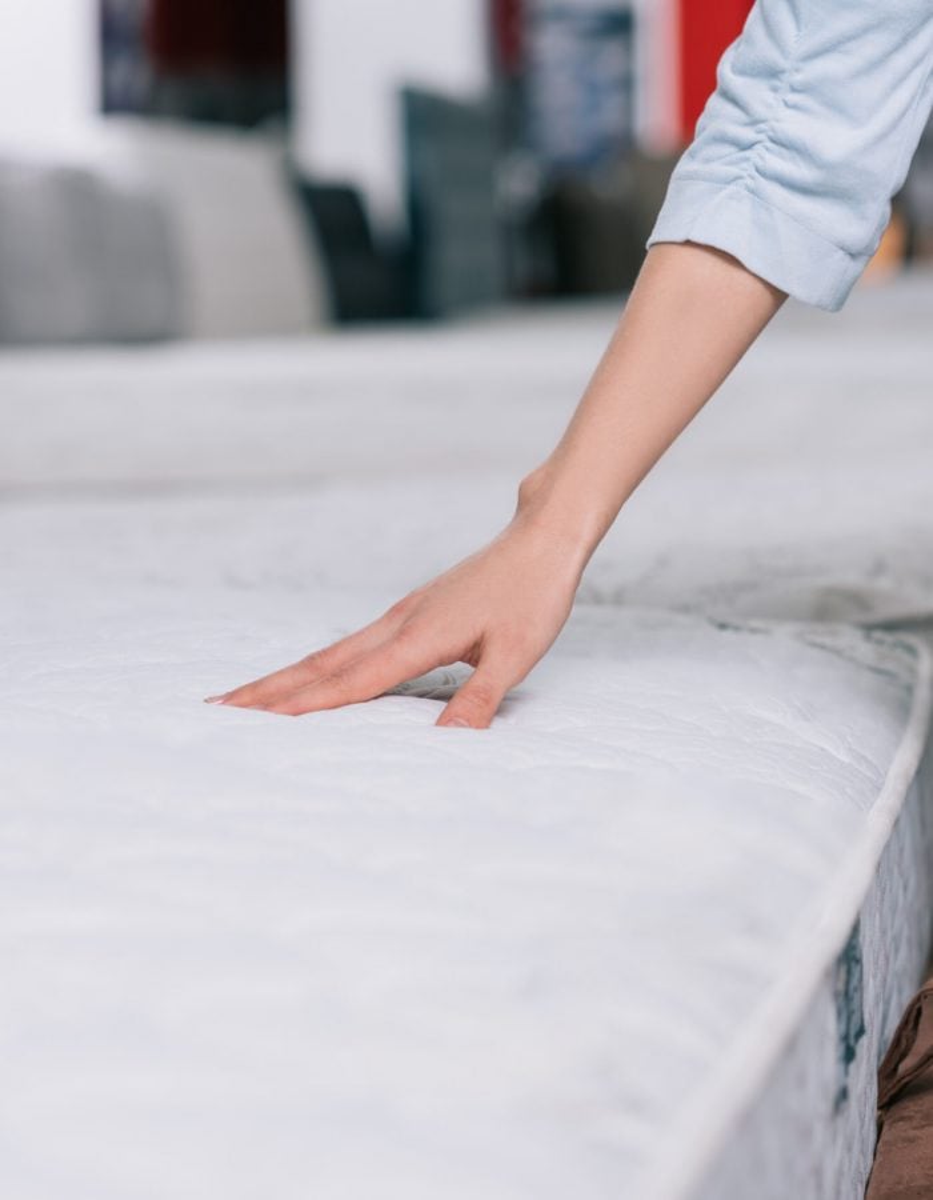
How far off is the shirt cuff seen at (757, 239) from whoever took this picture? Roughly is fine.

42in or so.

